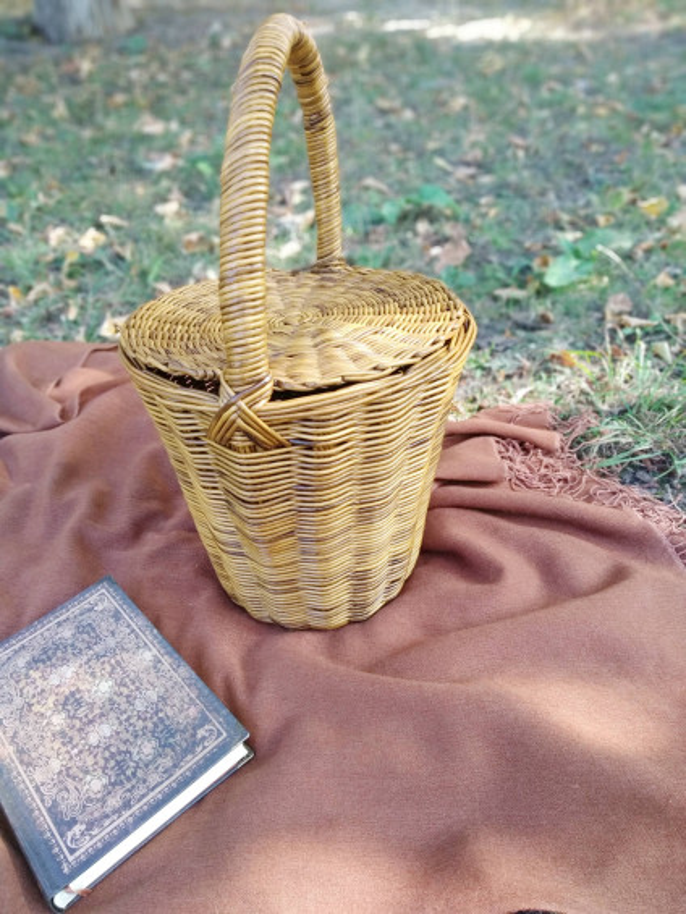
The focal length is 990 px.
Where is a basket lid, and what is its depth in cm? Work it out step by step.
Pixel: (303, 325)
Opposite edges: (122, 338), (465, 316)
Apparent size = √((465 − 122)² + (338 − 316)²) = 344 px
Real size ≈ 24.1 cm
Distance from the camera = focal length × real size / apparent size = 990 × 24.1 / 344 = 69.4 cm
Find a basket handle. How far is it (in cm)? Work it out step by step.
Pixel: (254, 188)
Opposite edges: (251, 405), (290, 16)
Apparent size = √((290 − 251)² + (405 − 16)²) = 391 px
Real size ≈ 22.8 cm
Distance from the camera = focal length × real size / apparent size = 990 × 22.8 / 391 = 57.7 cm
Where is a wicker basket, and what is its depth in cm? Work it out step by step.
Pixel: (300, 384)
Opposite edges: (266, 25), (324, 626)
Apparent size = √((324 − 266)² + (626 − 25)²) = 604 px
Real size ≈ 40.0 cm
Distance from the camera = focal length × real size / apparent size = 990 × 40.0 / 604 = 65.6 cm
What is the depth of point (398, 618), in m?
0.778
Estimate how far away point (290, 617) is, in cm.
75.9
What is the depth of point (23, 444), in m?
0.934
